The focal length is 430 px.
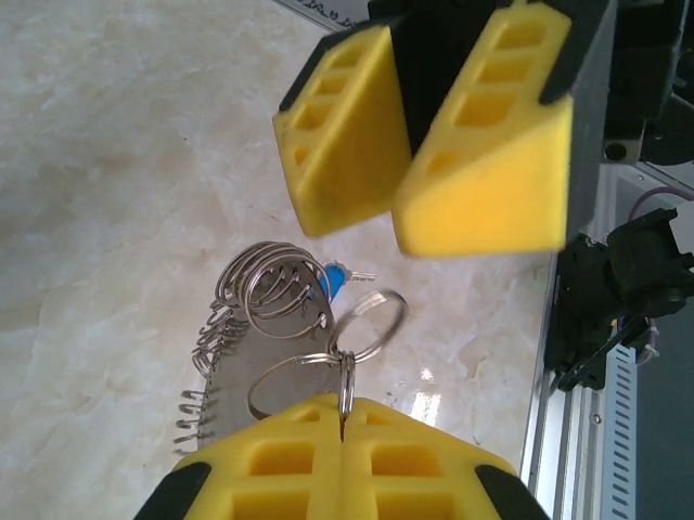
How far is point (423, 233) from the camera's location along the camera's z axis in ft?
0.289

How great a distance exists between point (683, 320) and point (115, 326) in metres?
0.664

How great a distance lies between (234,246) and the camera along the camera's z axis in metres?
0.416

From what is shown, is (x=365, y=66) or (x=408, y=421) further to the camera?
(x=365, y=66)

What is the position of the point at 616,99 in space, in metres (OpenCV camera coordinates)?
(0.080, -0.047, 0.121)

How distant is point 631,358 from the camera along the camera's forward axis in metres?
0.499

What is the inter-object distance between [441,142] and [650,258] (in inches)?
15.84

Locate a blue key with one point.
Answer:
(333, 280)

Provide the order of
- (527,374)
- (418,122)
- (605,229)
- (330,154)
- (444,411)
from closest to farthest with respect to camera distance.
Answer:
1. (330,154)
2. (418,122)
3. (444,411)
4. (527,374)
5. (605,229)

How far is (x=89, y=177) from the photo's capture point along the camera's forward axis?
0.403 meters

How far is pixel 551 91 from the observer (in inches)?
3.20

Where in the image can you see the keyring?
[277,294]

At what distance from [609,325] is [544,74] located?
49.9cm

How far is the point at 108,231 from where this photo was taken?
387 millimetres

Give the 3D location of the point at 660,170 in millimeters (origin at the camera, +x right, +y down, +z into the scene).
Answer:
(507, -147, 665)

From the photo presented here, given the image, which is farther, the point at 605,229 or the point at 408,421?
the point at 605,229

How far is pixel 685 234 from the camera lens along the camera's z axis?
36.9cm

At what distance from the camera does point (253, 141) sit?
18.69 inches

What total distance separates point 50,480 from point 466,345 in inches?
14.70
